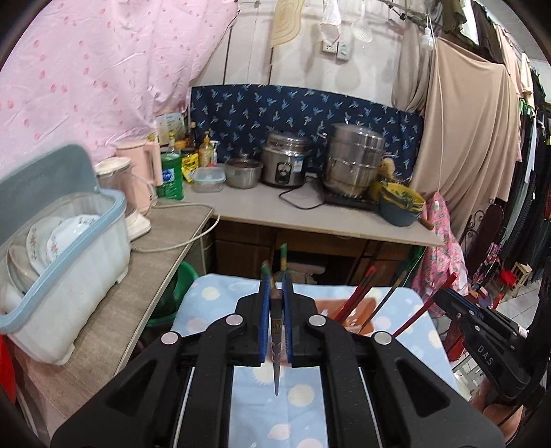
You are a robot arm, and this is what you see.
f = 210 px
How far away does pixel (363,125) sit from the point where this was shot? Roughly 107.6 cm from the viewpoint.
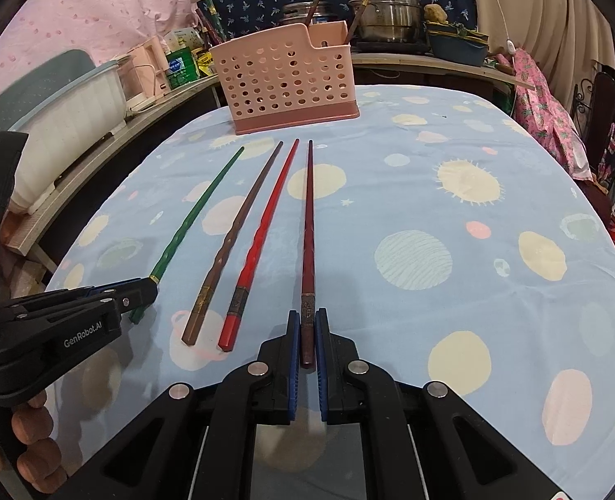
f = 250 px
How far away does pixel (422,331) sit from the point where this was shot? Roughly 11.6 cm from the viewpoint.
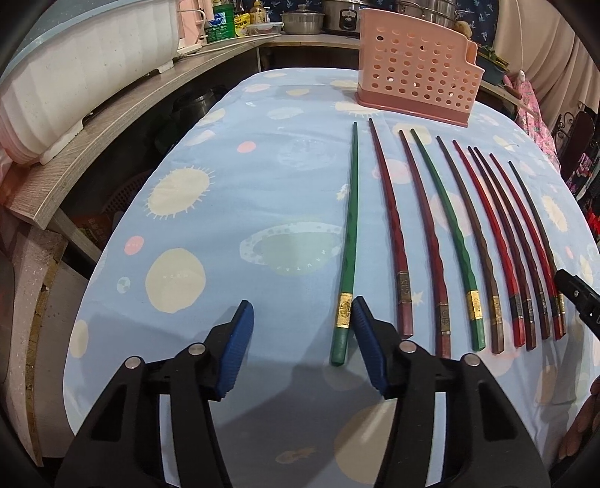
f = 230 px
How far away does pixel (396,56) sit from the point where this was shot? Roughly 19.9 cm from the viewpoint.
